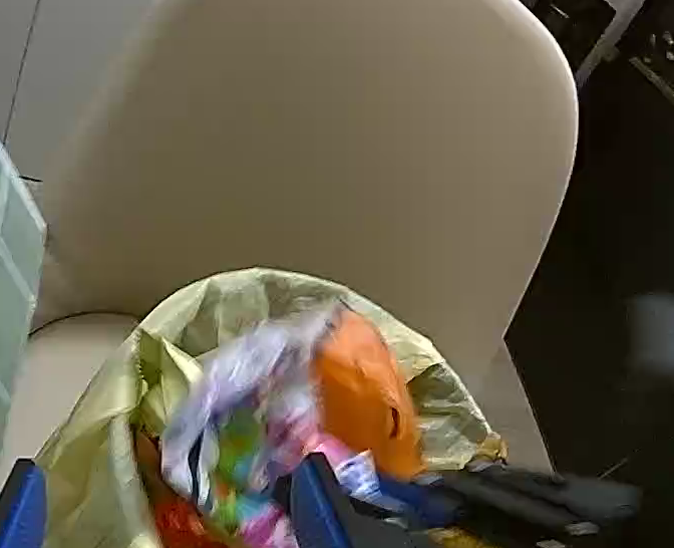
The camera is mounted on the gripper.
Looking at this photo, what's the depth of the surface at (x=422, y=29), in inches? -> Looks like 19.0 inches.
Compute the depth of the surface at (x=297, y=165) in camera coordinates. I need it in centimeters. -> It's roughly 50.5 centimeters from the lens.
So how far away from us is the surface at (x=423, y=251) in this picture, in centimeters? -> About 54.6 centimeters.
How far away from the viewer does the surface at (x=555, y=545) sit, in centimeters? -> That's 18.8 centimeters.
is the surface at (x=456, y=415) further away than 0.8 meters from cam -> no
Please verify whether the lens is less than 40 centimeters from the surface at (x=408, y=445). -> yes
